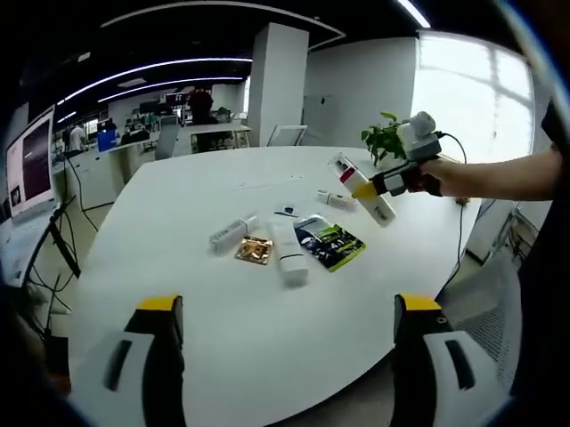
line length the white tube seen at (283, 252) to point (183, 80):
660.5 centimeters
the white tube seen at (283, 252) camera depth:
32.2 centimeters
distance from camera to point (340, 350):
19.4 centimeters
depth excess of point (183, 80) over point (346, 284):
384.1 centimeters
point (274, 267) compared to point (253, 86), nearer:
Point (274, 267)
